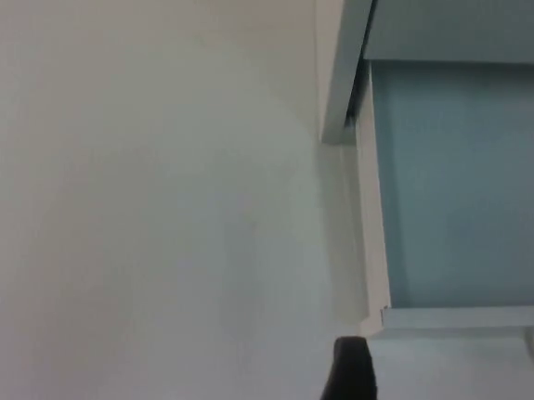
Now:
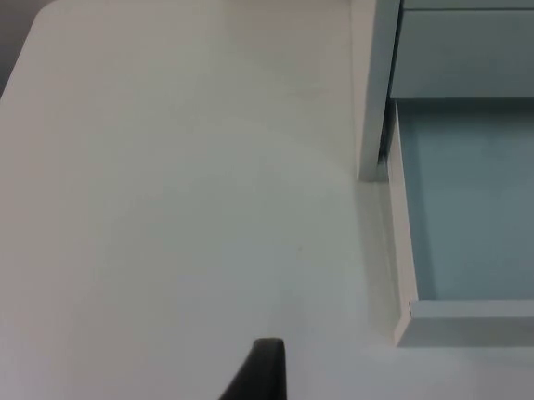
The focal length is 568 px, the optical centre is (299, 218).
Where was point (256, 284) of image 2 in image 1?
[207, 270]
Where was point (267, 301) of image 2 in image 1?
[219, 290]
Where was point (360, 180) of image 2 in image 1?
[324, 142]
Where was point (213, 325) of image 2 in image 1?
[157, 320]
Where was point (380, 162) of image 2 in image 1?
[347, 124]
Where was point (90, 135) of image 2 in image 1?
[1, 79]
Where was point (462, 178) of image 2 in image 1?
[438, 143]
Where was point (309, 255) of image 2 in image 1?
[267, 235]
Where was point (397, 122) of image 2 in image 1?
[370, 85]
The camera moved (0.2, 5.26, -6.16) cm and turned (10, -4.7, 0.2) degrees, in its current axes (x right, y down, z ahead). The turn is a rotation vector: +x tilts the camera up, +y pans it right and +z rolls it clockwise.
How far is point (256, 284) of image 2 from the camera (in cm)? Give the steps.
Same point in image 1: (207, 270)
Lens distortion: small
Without the rotation = (207, 270) rotated by (-10, 4.7, -0.2) degrees = (253, 372)
Shift in y = 372 - 284 = 88 px
Pixels from centre = 372 - 218 = 154 px
Depth = (focal length · move down - pixels from centre · move ahead) / shift = (568 · 5.26 - 154 · (-6.16)) / 88 = (2987.68 - (-948.64)) / 88 = 3936.32 / 88 = 44.7 cm
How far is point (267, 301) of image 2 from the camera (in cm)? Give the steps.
Same point in image 1: (219, 290)
Lens distortion: small
Without the rotation = (219, 290) rotated by (-10, 4.7, -0.2) degrees = (264, 393)
Shift in y = 393 - 301 = 92 px
Pixels from centre = 393 - 218 = 175 px
Depth = (focal length · move down - pixels from centre · move ahead) / shift = (568 · 5.26 - 175 · (-6.16)) / 92 = (2987.68 - (-1078)) / 92 = 4065.68 / 92 = 44.2 cm
